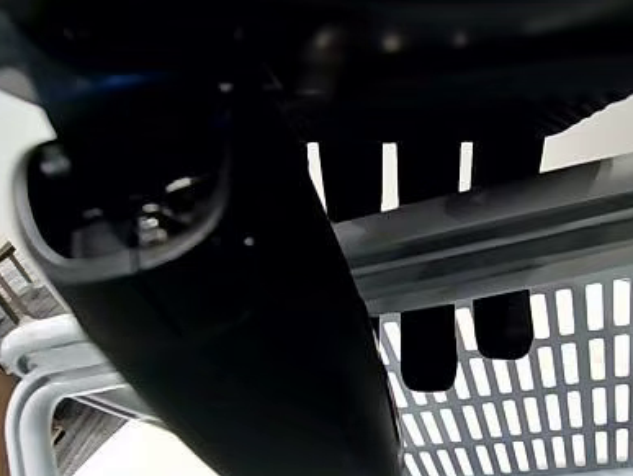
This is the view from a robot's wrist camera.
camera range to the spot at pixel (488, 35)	56 mm.
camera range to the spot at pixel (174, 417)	66 mm.
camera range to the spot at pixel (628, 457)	314 mm.
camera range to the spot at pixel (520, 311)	120 mm.
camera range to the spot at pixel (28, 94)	61 mm.
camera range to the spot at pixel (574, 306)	269 mm.
